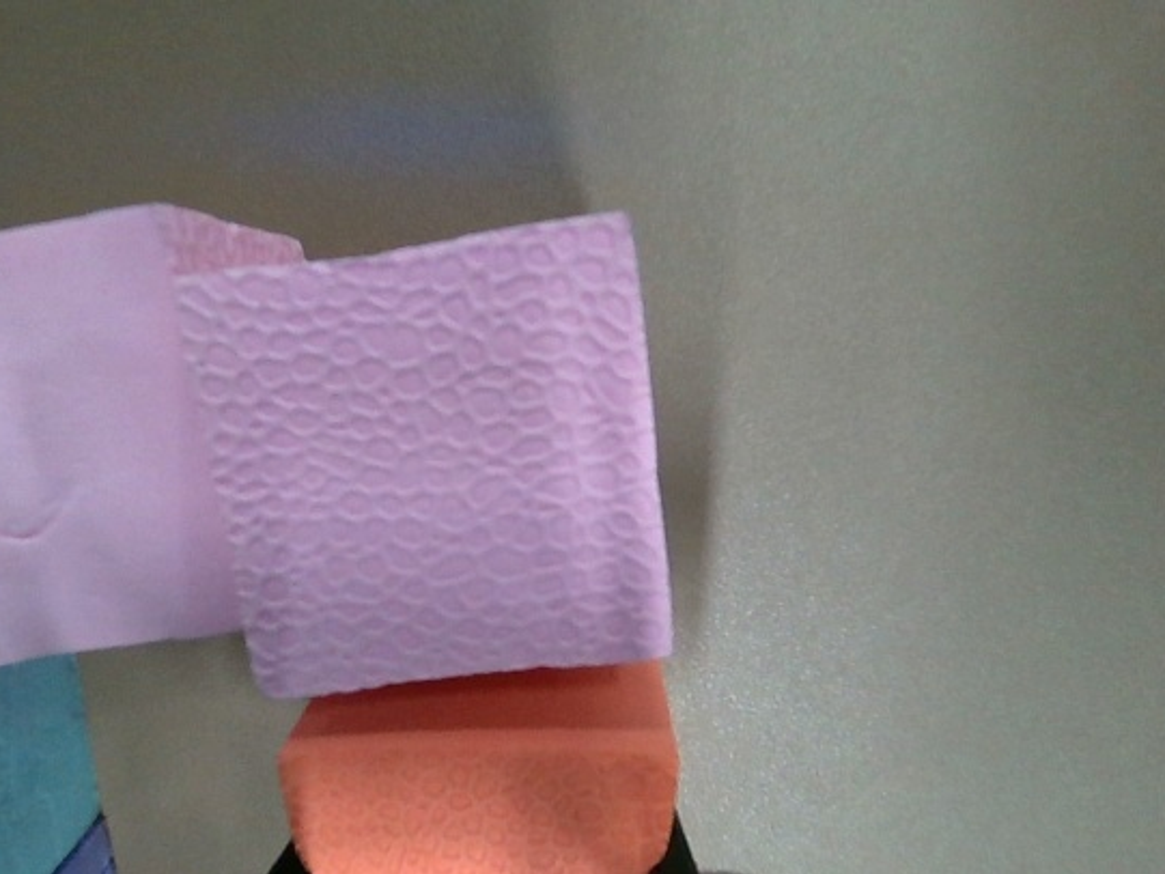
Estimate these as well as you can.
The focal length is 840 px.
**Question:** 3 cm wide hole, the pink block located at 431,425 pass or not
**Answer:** Nope

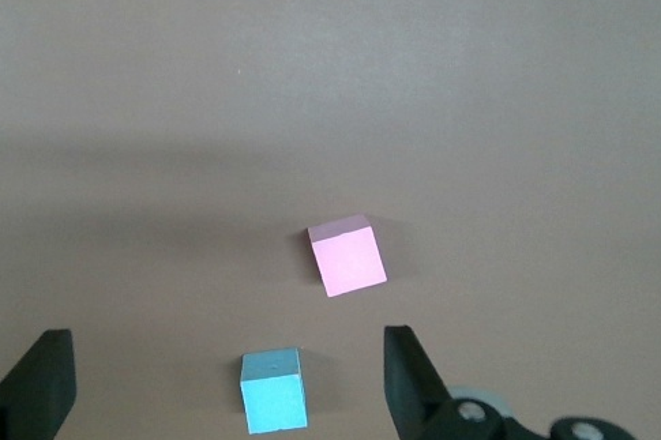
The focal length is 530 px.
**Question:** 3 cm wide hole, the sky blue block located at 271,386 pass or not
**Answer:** Nope

